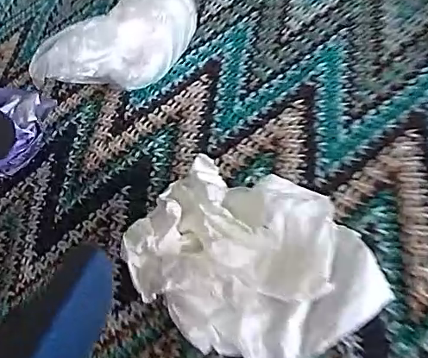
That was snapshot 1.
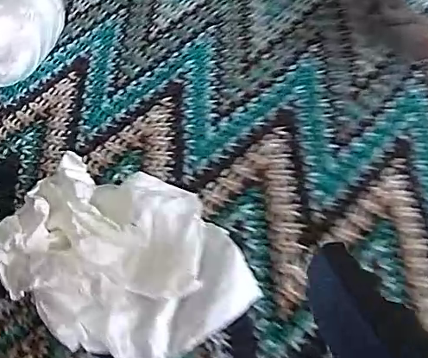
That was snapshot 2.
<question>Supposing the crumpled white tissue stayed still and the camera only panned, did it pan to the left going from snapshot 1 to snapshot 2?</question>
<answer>no</answer>
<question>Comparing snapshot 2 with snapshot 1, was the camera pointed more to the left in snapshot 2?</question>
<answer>no</answer>
